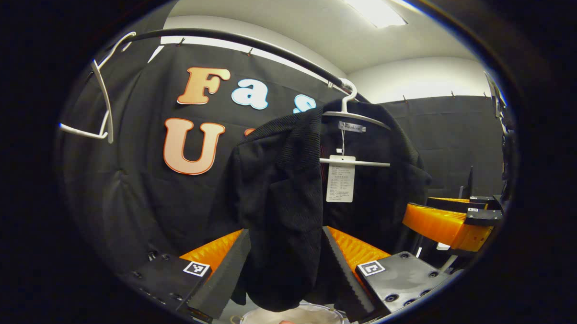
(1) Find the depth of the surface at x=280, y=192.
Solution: 21.9 cm.
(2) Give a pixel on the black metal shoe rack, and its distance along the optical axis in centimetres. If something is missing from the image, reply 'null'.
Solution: null
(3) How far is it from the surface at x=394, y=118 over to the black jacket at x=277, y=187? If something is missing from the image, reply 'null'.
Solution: 25.5 cm.
